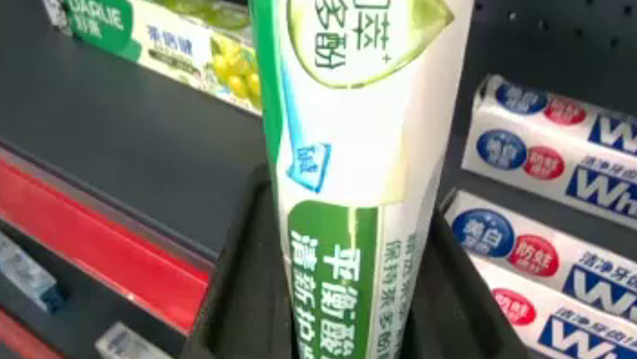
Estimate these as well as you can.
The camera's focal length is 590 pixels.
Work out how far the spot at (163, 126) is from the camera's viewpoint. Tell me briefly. About 40.5 centimeters.
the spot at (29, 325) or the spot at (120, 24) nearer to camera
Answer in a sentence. The closer one is the spot at (120, 24).
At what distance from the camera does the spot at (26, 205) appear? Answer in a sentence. It's 38.6 centimeters away.
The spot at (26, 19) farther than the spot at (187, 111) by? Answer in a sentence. I'd say 10.5 centimeters.
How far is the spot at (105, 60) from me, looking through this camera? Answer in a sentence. The depth is 46.3 centimeters.
